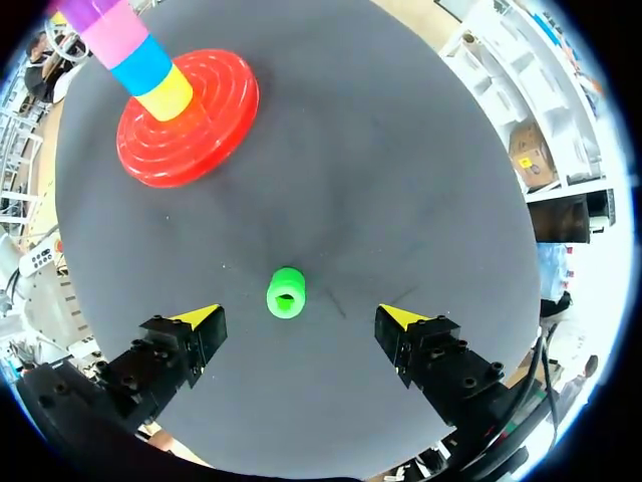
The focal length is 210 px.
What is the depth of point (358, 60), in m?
0.19
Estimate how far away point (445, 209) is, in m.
0.19
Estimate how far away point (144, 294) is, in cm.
17.0
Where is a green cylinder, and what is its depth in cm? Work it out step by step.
Pixel: (286, 290)
Opposite edges: (267, 293), (304, 293)
Apparent size = 304 - 267 = 37 px
Physical size ~ 2.3 cm
Distance = focal length * physical size / apparent size = 210 * 2.3 / 37 = 13.1 cm
